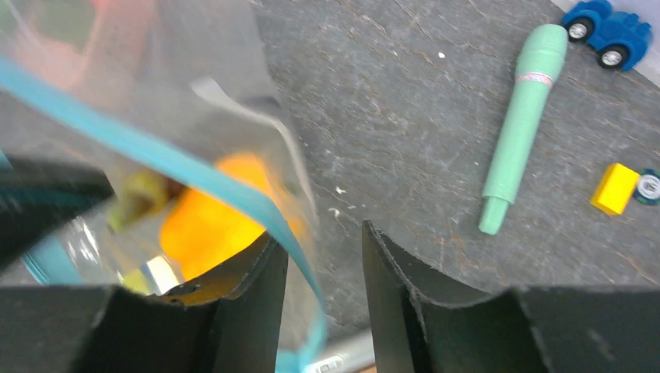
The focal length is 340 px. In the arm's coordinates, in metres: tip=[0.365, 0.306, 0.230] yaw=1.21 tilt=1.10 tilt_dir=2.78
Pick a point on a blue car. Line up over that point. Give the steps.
Blue car: pixel (612, 31)
Where the gripper would land: (330, 246)
Gap right in the image ≈ 0.315 m
Gap up in the image ≈ 0.232 m
Image right, in the arm's axes = (cos(yaw), sin(yaw)) = (cos(1.21), sin(1.21)) = (0.353, 0.936)
Image up, in the arm's axes = (-sin(yaw), cos(yaw)) = (-0.936, 0.353)
Move = gap right × image right + gap up × image up = 0.315 × (0.353, 0.936) + 0.232 × (-0.936, 0.353) = (-0.106, 0.377) m
Target = tip + move = (0.365, 0.306) + (-0.106, 0.377) = (0.259, 0.683) m
Distance to move = √((-0.106)² + 0.377²) = 0.392 m
Lined up already (within 0.02 m)? 0.392 ≥ 0.02, so no
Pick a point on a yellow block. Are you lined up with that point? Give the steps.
Yellow block: pixel (612, 194)
Where the gripper would land: (330, 246)
Gap right in the image ≈ 0.298 m
Gap up in the image ≈ 0.052 m
Image right, in the arm's axes = (cos(yaw), sin(yaw)) = (cos(1.21), sin(1.21)) = (0.353, 0.936)
Image up, in the arm's axes = (-sin(yaw), cos(yaw)) = (-0.936, 0.353)
Move = gap right × image right + gap up × image up = 0.298 × (0.353, 0.936) + 0.052 × (-0.936, 0.353) = (0.057, 0.297) m
Target = tip + move = (0.365, 0.306) + (0.057, 0.297) = (0.422, 0.603) m
Distance to move = √(0.057² + 0.297²) = 0.302 m
Lined up (within 0.02 m)? 0.302 ≥ 0.02, so no
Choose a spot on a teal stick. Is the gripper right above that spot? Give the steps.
Teal stick: pixel (542, 56)
Where the gripper would land: (330, 246)
Gap right in the image ≈ 0.224 m
Gap up in the image ≈ 0.194 m
Image right, in the arm's axes = (cos(yaw), sin(yaw)) = (cos(1.21), sin(1.21)) = (0.353, 0.936)
Image up, in the arm's axes = (-sin(yaw), cos(yaw)) = (-0.936, 0.353)
Move = gap right × image right + gap up × image up = 0.224 × (0.353, 0.936) + 0.194 × (-0.936, 0.353) = (-0.103, 0.278) m
Target = tip + move = (0.365, 0.306) + (-0.103, 0.278) = (0.262, 0.584) m
Distance to move = √((-0.103)² + 0.278²) = 0.296 m
Lined up (within 0.02 m)? 0.296 ≥ 0.02, so no
